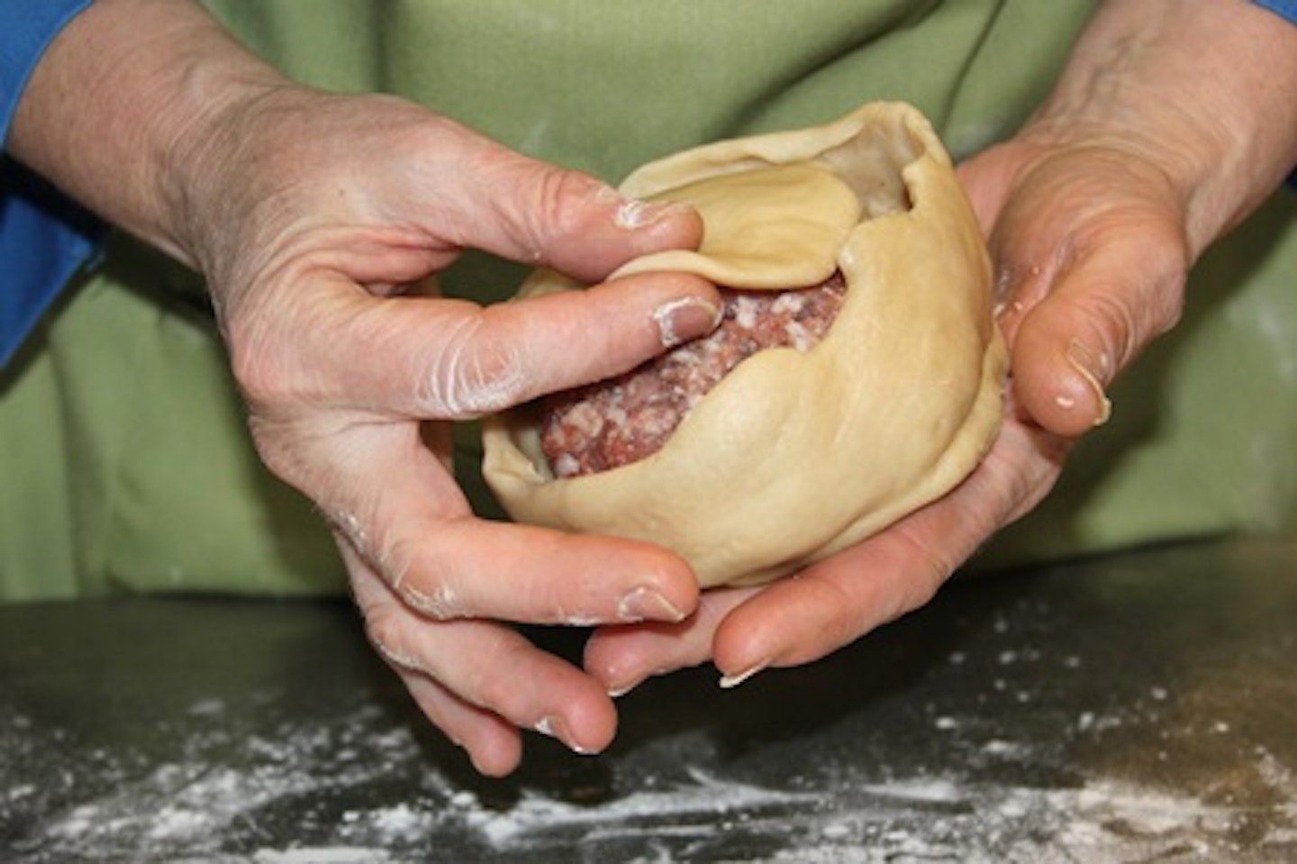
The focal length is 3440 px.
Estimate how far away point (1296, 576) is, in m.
0.82
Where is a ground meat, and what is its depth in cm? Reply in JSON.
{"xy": [675, 380], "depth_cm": 65.9}
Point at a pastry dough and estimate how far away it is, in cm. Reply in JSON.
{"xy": [822, 398], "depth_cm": 65.1}
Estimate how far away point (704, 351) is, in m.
0.66
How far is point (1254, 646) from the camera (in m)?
0.78
